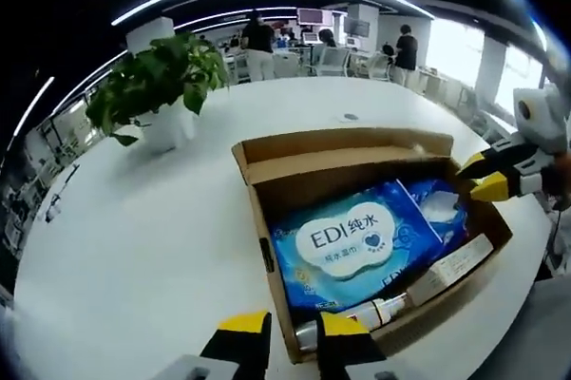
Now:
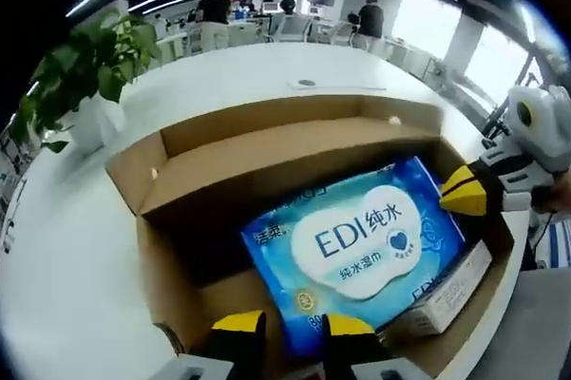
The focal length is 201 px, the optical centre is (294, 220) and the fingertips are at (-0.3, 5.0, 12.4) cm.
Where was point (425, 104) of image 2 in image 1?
[441, 134]
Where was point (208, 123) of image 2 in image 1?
[277, 143]
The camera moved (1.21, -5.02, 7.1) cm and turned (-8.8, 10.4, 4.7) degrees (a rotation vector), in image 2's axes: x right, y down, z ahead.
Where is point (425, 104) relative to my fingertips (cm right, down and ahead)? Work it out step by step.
In image 1: (441, 134)
Lens distortion: too large to triangulate
Depth by eye ≈ 18.0 cm
Right of the camera ≈ 16.3 cm
Down from the camera ≈ -14.5 cm
Offset = (right, down, depth) - fingertips = (16.3, -14.5, 18.0) - (-0.3, 5.0, 12.4) = (16.6, -19.5, 5.6) cm
Between the fingers? no
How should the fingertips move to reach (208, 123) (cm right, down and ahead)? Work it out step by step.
In image 1: (277, 143)
Lens distortion: too large to triangulate
Depth by eye ≈ 20.4 cm
Right of the camera ≈ -10.3 cm
Down from the camera ≈ -11.6 cm
Offset = (right, down, depth) - fingertips = (-10.3, -11.6, 20.4) - (-0.3, 5.0, 12.4) = (-10.0, -16.6, 8.0) cm
Between the fingers? no
